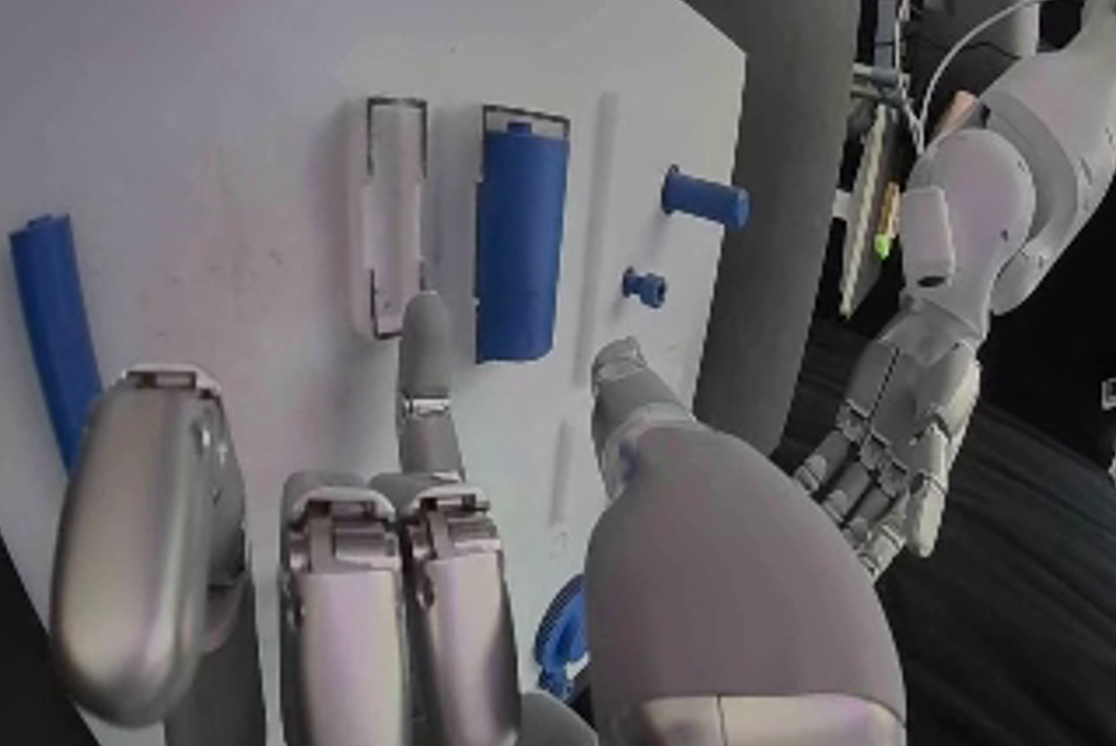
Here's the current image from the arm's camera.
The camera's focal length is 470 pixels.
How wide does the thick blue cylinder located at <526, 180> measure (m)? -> 0.025 m.
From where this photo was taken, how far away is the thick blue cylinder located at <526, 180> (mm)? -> 132 mm.
